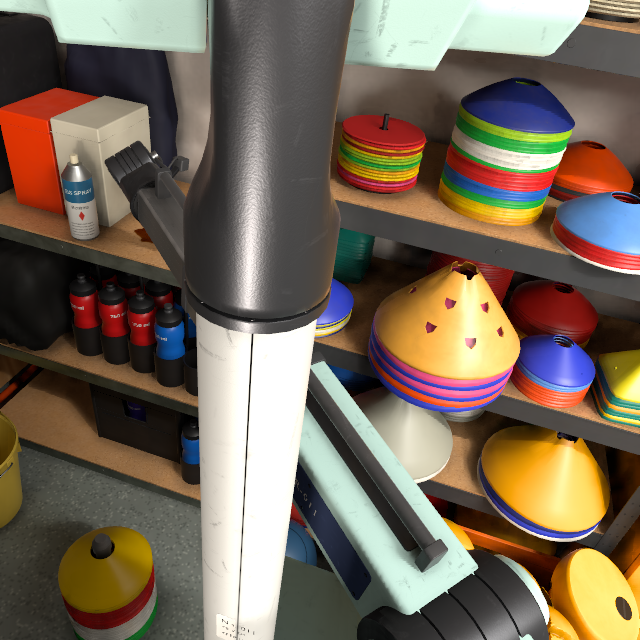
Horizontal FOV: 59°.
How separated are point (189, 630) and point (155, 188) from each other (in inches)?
46.37

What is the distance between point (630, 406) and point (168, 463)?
1.298 m

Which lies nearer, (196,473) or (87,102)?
(87,102)

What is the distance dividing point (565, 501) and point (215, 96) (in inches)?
50.04

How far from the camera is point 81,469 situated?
182.2 centimetres

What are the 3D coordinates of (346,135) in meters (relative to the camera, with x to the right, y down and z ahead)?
(0.047, -0.329, 1.016)

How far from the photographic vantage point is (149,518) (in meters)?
1.712

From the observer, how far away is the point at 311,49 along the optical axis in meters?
0.158

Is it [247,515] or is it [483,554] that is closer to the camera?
[247,515]

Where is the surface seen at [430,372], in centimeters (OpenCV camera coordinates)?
(20.1, 9.5, 103.6)

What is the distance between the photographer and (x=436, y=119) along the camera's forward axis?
1287 mm

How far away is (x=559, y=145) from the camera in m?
0.931

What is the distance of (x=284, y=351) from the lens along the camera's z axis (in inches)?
9.11

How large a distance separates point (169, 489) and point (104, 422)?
11.73 inches

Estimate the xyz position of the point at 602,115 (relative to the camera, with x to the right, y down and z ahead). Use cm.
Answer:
(58.6, -42.4, 118.4)

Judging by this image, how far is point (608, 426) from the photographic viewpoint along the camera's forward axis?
1.106 metres

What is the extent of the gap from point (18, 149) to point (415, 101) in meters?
0.894

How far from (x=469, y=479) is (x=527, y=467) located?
15.3 centimetres

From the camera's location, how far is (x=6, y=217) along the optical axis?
4.306 ft

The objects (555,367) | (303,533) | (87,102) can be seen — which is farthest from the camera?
(303,533)

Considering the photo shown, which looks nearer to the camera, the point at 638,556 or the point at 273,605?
the point at 273,605

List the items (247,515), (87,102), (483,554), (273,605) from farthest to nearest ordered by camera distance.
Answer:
(87,102) > (483,554) > (273,605) > (247,515)

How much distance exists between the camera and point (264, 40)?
0.155 meters
